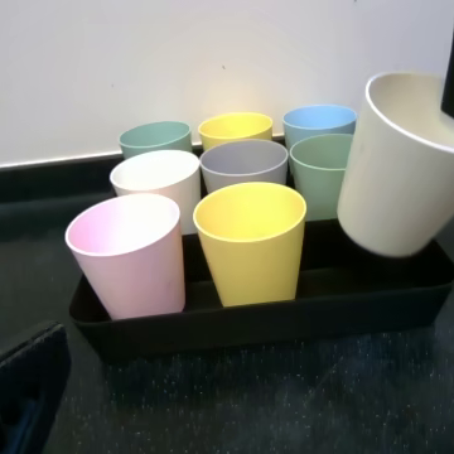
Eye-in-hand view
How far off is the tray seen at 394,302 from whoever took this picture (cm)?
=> 26.1 cm
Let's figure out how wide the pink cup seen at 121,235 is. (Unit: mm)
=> 66 mm
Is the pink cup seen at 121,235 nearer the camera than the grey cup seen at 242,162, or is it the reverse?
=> the pink cup
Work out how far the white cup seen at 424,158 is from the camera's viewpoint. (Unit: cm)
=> 17.9 cm
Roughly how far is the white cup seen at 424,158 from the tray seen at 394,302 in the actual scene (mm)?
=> 114 mm
